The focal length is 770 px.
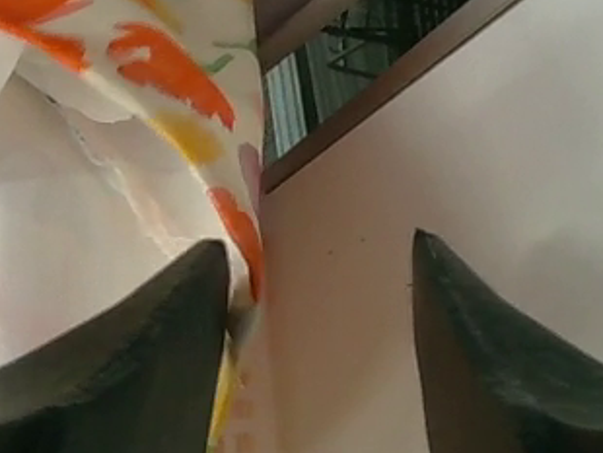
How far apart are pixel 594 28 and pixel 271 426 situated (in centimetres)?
16.7

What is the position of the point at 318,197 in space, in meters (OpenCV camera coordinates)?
(0.006, -0.010, 0.262)

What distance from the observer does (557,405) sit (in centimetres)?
7.2

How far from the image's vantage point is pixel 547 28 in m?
0.179

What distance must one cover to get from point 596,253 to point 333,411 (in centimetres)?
10.9

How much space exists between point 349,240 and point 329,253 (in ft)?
0.039

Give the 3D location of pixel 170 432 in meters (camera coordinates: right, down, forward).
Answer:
(-0.016, 0.025, 0.097)

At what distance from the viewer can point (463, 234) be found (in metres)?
0.200

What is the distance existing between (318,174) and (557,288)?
4.32 inches

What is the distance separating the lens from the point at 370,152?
0.782ft

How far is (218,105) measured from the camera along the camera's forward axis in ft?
0.505

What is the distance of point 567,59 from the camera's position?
174 millimetres

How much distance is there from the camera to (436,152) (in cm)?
21.2

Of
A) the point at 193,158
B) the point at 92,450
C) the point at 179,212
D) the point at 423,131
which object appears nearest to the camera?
the point at 92,450

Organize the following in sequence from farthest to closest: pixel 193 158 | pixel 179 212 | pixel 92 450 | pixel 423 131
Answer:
1. pixel 423 131
2. pixel 179 212
3. pixel 193 158
4. pixel 92 450

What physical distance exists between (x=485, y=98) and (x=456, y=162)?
0.063 feet

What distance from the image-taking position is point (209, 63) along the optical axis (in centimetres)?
16.4

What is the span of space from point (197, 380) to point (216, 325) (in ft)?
0.052

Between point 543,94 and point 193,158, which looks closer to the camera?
point 193,158

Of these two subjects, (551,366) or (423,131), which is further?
(423,131)

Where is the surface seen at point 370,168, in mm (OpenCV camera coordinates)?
(22, -18, 238)

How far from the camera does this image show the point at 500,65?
0.192m

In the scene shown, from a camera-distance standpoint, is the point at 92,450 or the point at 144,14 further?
the point at 144,14
